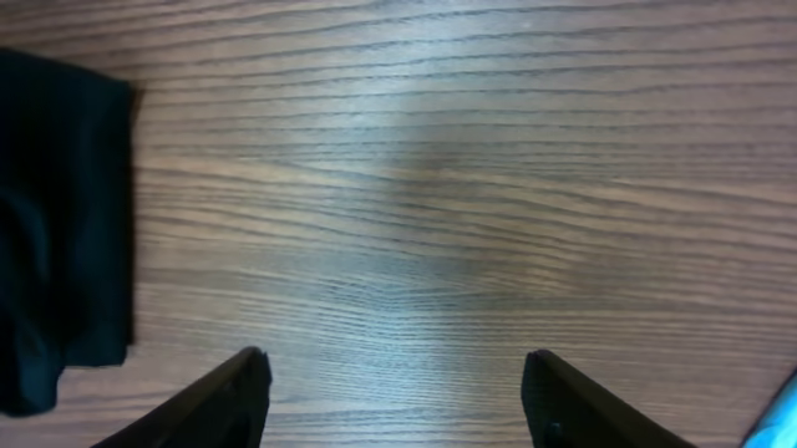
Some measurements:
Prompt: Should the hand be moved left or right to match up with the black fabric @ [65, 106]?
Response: My answer: left.

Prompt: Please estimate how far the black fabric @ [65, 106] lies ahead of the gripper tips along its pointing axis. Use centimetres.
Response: Close to 15.9 centimetres.

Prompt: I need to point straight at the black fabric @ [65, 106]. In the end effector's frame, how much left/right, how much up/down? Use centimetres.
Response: You'd move 18.7 centimetres to the left and 3.7 centimetres up.

